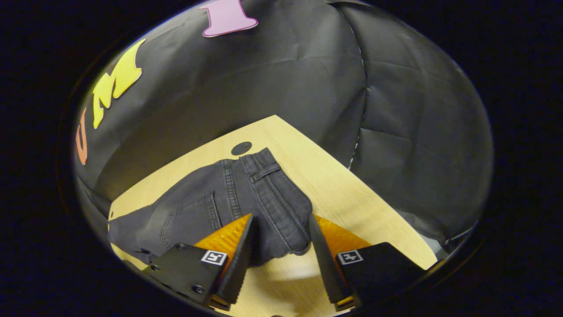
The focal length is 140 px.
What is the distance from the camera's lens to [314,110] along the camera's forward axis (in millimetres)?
463

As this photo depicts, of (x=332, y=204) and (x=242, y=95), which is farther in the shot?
(x=242, y=95)

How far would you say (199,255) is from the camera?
57 mm

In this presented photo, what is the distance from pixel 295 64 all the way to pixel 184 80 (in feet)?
1.112

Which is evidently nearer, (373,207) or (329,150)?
(373,207)

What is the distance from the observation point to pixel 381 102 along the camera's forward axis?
0.436m

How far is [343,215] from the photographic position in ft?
0.470

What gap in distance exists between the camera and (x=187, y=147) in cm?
37.9

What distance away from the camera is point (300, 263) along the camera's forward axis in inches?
4.19

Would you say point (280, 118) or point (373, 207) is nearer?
point (373, 207)

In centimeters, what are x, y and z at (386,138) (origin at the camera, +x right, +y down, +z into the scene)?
(48.7, -12.7, 51.7)

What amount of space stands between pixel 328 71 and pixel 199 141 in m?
0.511

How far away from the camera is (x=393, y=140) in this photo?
49.4cm

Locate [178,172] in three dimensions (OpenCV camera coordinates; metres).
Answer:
(-0.280, 0.032, 0.306)

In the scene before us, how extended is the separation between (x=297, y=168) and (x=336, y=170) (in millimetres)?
64

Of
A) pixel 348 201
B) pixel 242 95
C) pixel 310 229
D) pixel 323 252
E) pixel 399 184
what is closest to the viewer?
pixel 323 252

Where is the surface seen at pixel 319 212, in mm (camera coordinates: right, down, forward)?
(45, 69, 154)

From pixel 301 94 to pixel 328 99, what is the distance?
4.07 inches

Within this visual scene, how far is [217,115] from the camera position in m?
0.366

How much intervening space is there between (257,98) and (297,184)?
336 mm

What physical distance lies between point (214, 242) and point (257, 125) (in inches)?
15.47

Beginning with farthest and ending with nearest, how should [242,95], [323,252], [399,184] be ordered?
[399,184], [242,95], [323,252]

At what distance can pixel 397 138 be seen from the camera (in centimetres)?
47.2
